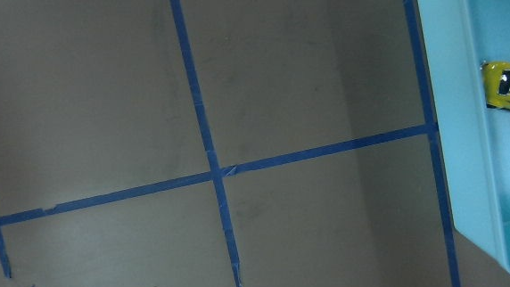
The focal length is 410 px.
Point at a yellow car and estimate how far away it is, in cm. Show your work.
Pixel: (505, 80)
Endpoints: (505, 62), (505, 108)
Size in pixels = 108 − 62 = 46 px
True size ≈ 4.8 cm
Distance from the camera = focal length × true size ÷ size in pixels = 410 × 4.8 ÷ 46 = 42.8 cm
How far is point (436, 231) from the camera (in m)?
0.47
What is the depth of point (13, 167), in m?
0.44
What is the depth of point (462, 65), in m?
0.38
